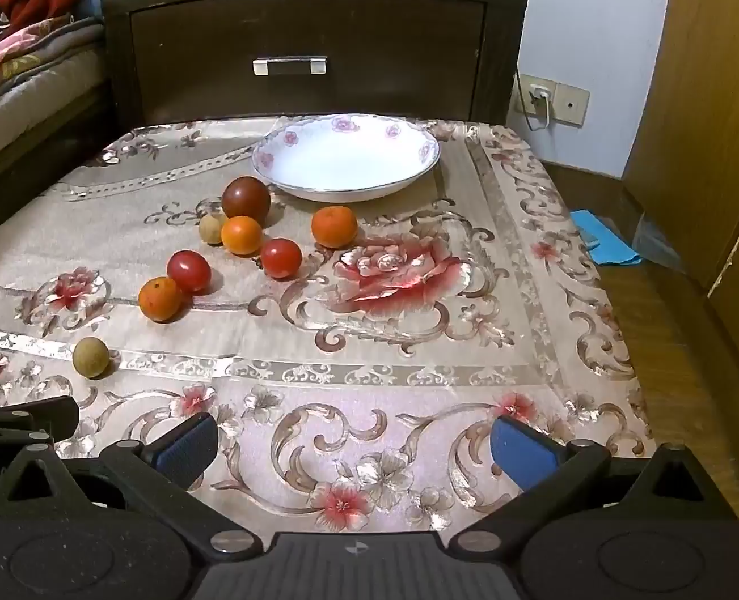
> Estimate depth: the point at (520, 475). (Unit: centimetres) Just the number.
10.9
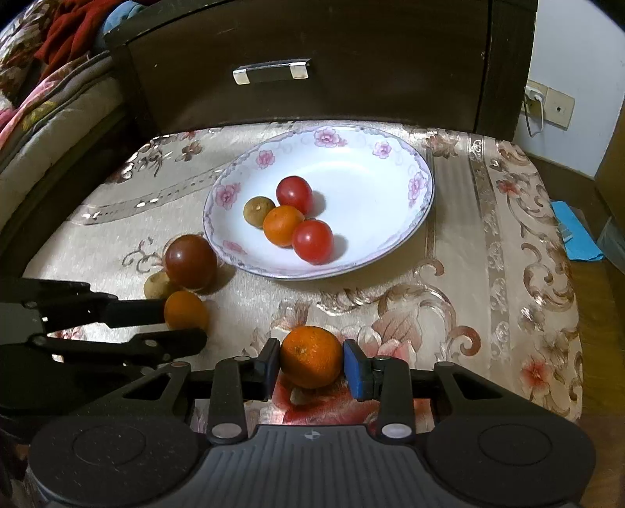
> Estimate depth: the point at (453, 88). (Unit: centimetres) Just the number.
22.1
